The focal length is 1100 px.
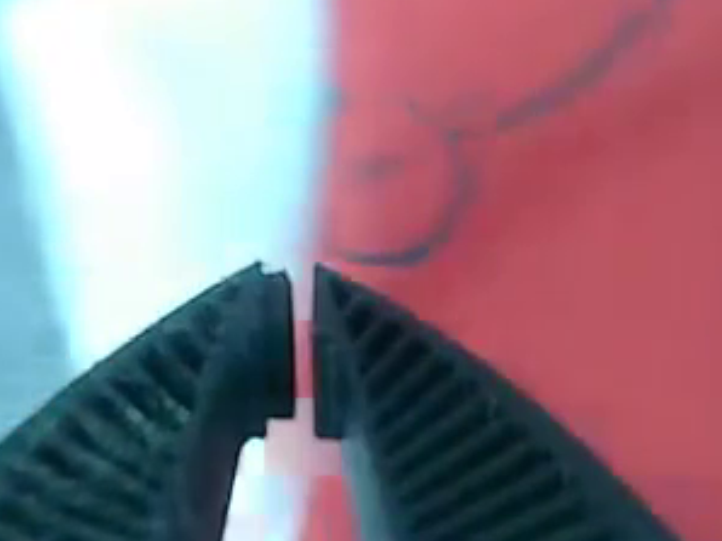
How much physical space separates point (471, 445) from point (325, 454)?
6.7 cm

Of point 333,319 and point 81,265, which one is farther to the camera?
point 81,265

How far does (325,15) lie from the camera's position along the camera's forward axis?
170mm

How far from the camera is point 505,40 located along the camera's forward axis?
165 millimetres

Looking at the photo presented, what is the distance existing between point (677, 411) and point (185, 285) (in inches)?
2.99

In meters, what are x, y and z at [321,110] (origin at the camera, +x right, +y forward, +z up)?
(-0.006, 0.171, 0.025)

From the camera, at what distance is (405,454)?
4.11 inches

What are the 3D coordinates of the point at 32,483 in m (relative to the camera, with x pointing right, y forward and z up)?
(-0.028, 0.098, -0.018)

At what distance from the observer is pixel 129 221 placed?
6.83 inches

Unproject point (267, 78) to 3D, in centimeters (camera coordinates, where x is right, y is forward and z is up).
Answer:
(-1.5, 17.1, 3.0)

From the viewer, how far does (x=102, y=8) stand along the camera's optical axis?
171 millimetres

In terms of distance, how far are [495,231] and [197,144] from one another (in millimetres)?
48

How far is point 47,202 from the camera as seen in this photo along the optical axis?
0.177 metres

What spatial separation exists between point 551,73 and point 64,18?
0.252ft

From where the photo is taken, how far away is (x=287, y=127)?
0.171 meters

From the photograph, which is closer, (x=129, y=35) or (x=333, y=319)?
(x=333, y=319)

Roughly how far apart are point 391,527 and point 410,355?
0.027 m

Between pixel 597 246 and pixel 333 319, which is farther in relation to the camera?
pixel 597 246

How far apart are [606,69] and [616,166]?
0.015 m

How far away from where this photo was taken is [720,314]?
0.164 m

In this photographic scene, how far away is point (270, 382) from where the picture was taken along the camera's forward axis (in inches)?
5.18
